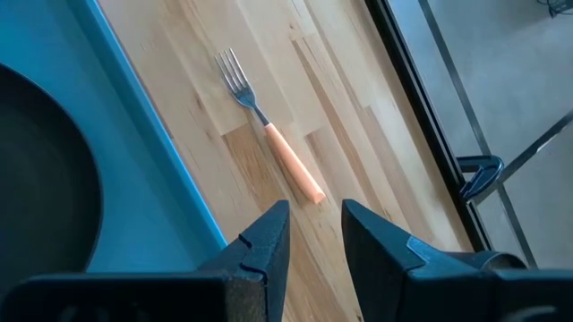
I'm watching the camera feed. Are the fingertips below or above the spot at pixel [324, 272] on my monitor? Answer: Above
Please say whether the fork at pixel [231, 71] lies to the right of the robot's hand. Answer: No
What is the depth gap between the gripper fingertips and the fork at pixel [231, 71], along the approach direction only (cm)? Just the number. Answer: 25.3
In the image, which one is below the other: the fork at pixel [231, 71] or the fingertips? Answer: The fingertips
